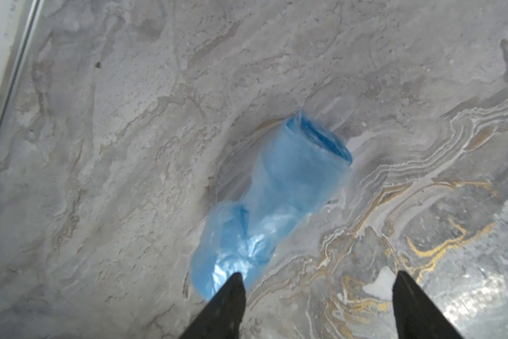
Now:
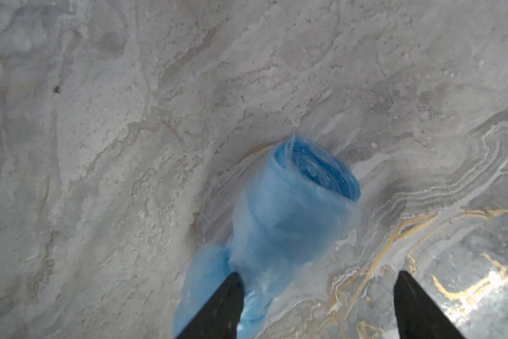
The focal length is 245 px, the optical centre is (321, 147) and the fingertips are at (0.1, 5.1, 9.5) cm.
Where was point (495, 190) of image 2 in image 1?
[459, 165]
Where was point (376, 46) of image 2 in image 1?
[369, 43]
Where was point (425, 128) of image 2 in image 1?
[405, 112]
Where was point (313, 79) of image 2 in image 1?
[317, 67]
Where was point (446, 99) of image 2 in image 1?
[423, 89]
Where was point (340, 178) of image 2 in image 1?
[335, 150]
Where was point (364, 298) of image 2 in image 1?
[349, 254]
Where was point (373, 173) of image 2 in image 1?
[362, 148]
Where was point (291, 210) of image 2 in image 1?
[301, 166]
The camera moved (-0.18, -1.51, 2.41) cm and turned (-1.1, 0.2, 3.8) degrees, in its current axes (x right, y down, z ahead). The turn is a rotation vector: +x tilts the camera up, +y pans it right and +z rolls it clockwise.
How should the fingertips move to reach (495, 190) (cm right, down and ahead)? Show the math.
Match in image 1: (459, 165)
Lens distortion: small
Corrected for the turn = (459, 165) rotated by (1.1, -0.2, -3.8) degrees = (458, 151)
Disparity in y = 151 - 190 = -39 px
Pixels from centre = 151 - 147 = 4 px
Depth = (focal length × move down - pixels from centre × move ahead) / disparity = (245 × (-1.51) - 4 × 2.41) / (-39) = (-369.95 - 9.64) / (-39) = -379.59 / (-39) = 9.7 cm
Right of the camera = (x - centre x) × depth / focal length = (495 - 321) × 9.7 / 245 = 6.9 cm
Down from the camera = (y - centre y) × depth / focal length = (190 - 147) × 9.7 / 245 = 1.7 cm
From the fingertips = (right, down, depth) - fingertips = (6.9, 1.7, 9.7) - (0.1, 5.1, 9.5) = (6.8, -3.4, 0.2) cm
Is that point where the fingertips would close? no
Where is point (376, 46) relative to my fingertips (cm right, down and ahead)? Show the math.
Match in image 1: (369, 43)
Lens distortion: small, but non-square pixels can throw off triangulation
Depth ≈ 10.4 cm
Right of the camera ≈ 2.4 cm
Down from the camera ≈ -4.0 cm
From the fingertips = (right, down, depth) - fingertips = (2.4, -4.0, 10.4) - (0.1, 5.1, 9.5) = (2.3, -9.1, 0.9) cm
Is that point where the fingertips would close? no
